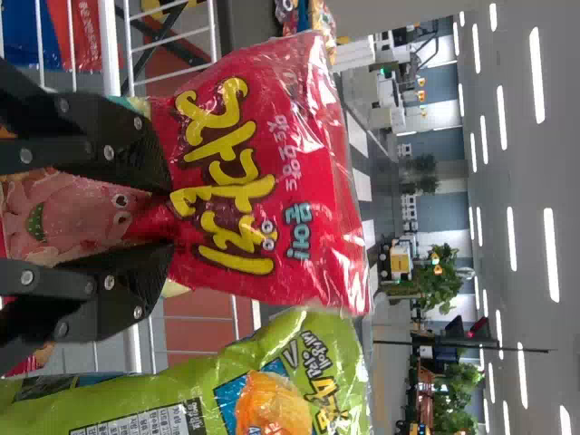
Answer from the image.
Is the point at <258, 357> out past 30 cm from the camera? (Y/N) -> N
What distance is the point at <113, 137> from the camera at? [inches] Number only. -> 5.2
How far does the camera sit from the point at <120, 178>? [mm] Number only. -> 145
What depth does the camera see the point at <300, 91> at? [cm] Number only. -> 18.8
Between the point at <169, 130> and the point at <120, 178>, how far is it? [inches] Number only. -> 1.8
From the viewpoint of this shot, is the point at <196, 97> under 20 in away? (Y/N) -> Y
